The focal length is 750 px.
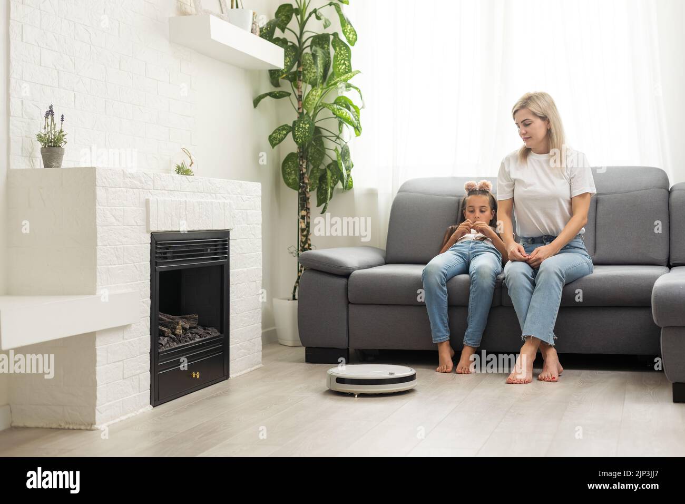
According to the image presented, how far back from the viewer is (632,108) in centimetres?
396

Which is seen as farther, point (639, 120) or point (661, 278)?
point (639, 120)

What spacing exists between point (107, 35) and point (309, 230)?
1.72 m

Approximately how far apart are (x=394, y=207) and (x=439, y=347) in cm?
103

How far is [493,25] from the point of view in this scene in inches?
165

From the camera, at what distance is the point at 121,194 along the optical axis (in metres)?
2.57

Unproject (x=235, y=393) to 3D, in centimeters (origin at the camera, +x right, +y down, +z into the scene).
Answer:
(-43, 56, 298)

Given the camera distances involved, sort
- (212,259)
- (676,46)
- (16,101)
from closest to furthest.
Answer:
(16,101)
(212,259)
(676,46)

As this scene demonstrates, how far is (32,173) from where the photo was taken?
2506mm

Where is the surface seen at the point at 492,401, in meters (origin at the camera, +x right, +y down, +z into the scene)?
(0.54, 0.54, 2.71)

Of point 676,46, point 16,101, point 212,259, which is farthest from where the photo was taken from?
point 676,46

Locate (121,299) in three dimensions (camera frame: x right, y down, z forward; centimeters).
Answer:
(-76, 16, 256)

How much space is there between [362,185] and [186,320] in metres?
1.64

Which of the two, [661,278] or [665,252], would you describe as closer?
[661,278]

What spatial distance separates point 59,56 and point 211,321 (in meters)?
1.25

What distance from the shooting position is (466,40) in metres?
4.24

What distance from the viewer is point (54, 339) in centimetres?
241

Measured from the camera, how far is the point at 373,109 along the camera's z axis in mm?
4422

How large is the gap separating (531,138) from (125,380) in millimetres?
2007

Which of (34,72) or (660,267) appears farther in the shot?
(660,267)

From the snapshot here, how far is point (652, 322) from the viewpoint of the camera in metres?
3.16

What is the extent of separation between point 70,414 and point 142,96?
1.40m

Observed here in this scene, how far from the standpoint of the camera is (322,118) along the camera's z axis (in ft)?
14.9
